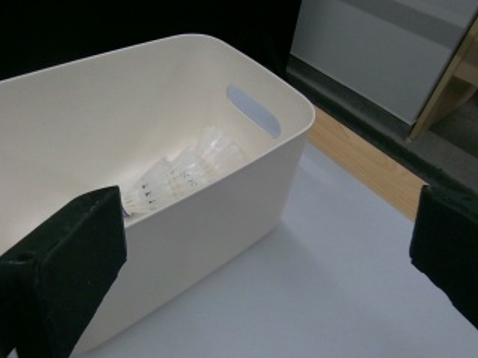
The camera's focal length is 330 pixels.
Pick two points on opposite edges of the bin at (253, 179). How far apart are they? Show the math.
Physical size ≈ 22.5 cm
Edge pixels: (81, 60), (150, 312)
Size in the image = √((150 − 81)² + (312 − 60)²) = 261 px
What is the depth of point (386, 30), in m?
1.264
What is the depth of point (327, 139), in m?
0.484
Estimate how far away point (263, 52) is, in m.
1.471
